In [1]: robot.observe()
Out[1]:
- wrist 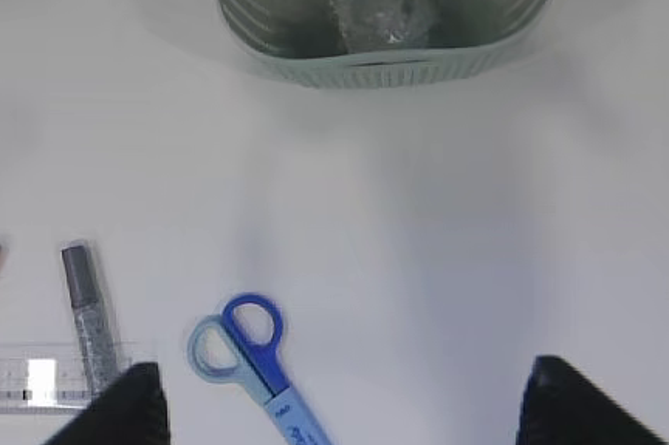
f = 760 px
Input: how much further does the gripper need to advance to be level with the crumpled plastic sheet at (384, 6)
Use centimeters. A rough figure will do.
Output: 32
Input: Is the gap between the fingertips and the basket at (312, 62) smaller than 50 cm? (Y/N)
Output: Y
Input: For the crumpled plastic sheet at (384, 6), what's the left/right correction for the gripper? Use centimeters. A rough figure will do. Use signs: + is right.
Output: 3
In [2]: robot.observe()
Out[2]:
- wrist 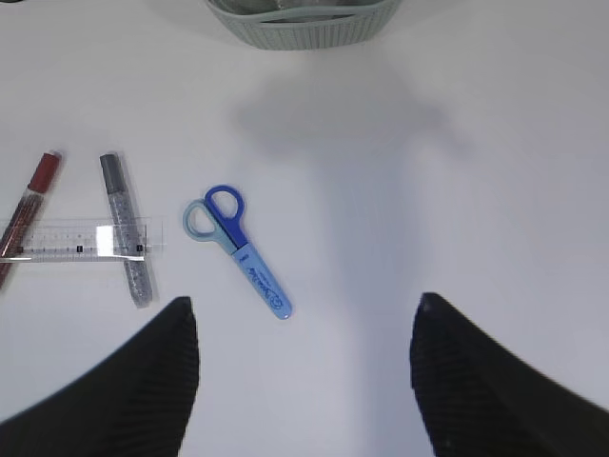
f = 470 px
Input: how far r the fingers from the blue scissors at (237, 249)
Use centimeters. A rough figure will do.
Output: 27
